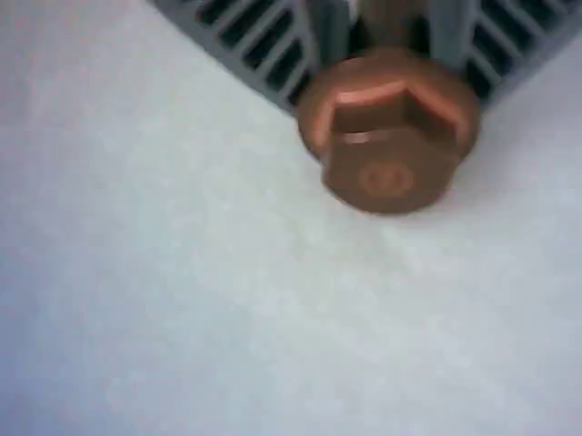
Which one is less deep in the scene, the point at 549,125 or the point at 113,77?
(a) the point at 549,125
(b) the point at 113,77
b
